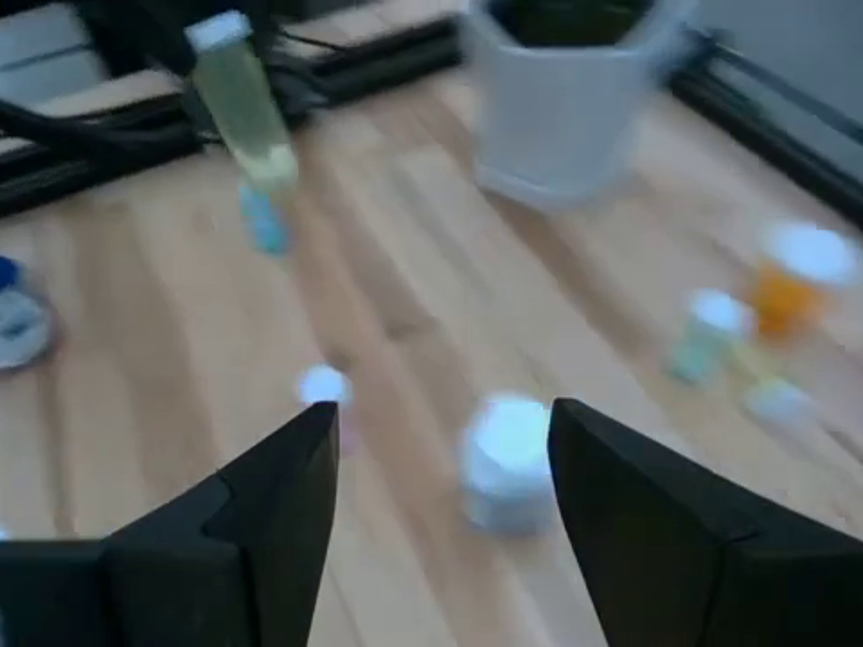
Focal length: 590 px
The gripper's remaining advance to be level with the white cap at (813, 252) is 242 mm.
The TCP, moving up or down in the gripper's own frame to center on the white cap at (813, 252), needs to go 23 mm down.
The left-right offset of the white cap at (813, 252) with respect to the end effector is 238 mm to the right.
